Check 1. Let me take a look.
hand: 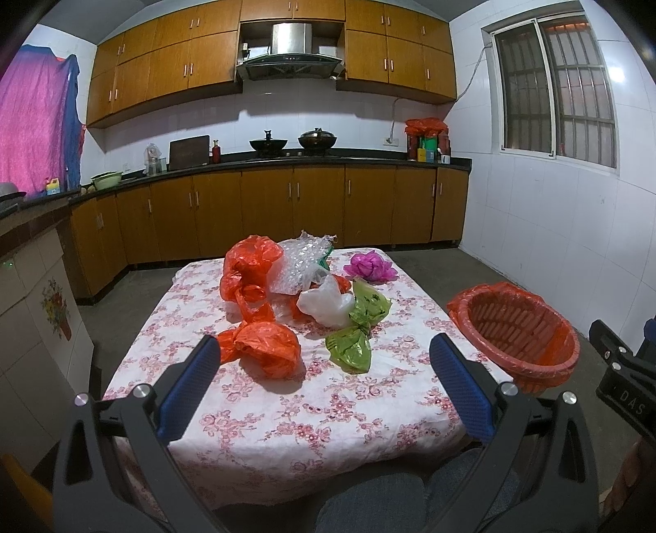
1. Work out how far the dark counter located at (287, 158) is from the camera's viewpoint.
5.9 feet or so.
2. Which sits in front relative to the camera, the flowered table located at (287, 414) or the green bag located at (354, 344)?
That would be the flowered table.
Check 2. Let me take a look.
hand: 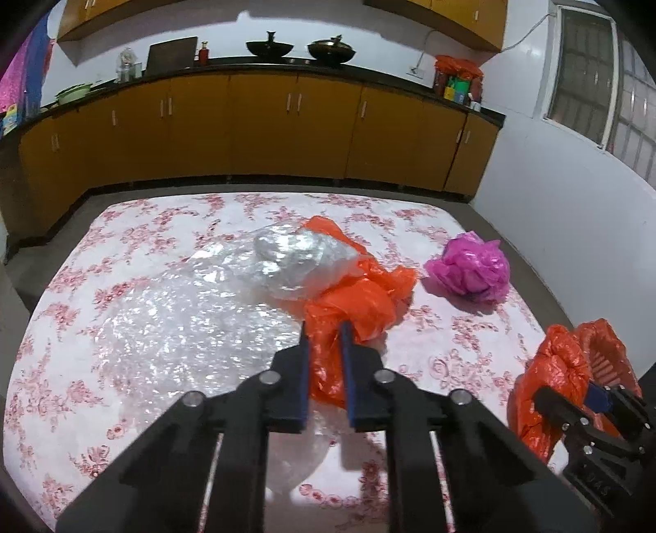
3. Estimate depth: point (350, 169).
Its depth is about 5.1 feet.
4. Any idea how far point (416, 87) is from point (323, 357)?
It's about 7.5 feet.
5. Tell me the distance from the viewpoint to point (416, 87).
Estimated at 5.3 feet.
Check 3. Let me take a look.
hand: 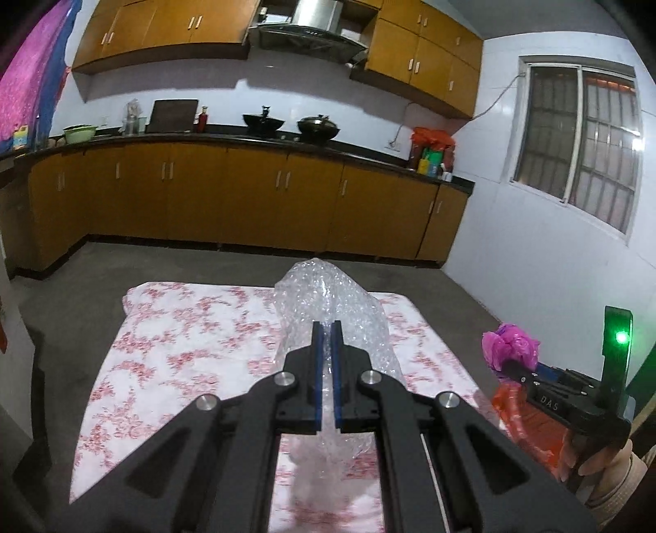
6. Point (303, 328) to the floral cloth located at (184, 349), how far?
~0.8 feet
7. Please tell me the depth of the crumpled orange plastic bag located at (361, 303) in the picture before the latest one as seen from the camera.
About 0.4 feet from the camera.
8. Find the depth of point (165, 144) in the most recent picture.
It's 3.9 feet away.
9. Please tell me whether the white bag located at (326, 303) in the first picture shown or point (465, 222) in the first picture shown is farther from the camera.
Point (465, 222) in the first picture shown is further.
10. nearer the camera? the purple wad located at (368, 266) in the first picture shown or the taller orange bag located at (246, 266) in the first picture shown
That would be the taller orange bag.
